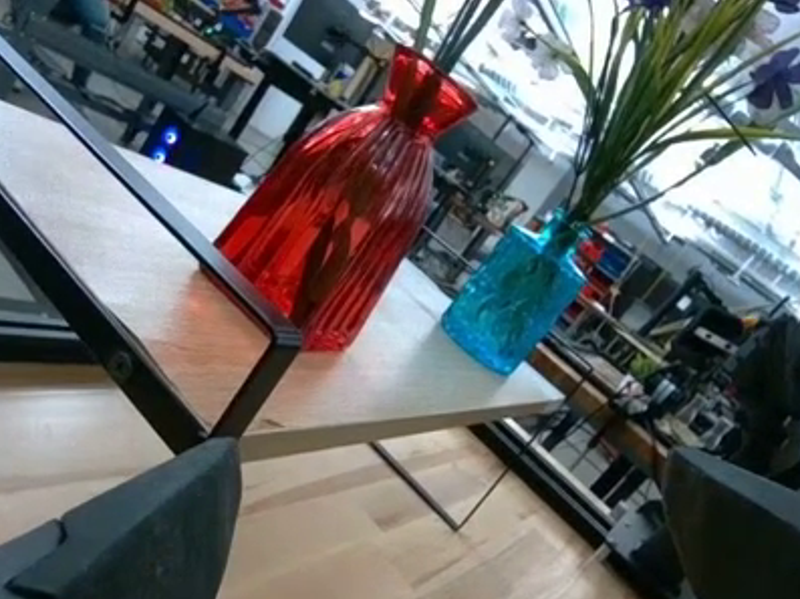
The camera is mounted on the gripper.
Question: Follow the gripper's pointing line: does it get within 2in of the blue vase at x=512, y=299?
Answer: no

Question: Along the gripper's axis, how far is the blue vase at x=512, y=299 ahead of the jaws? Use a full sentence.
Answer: Along the tool axis, the blue vase at x=512, y=299 sits beyond the tool tip by 31.9cm.

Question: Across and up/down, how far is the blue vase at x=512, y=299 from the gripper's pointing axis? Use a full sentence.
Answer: To line the gripper up with the blue vase at x=512, y=299 in its own frame, it should move 6.0cm right and 5.0cm down.

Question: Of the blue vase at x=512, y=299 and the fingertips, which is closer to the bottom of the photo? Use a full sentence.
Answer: The fingertips are closer to the bottom edge than the blue vase at x=512, y=299.

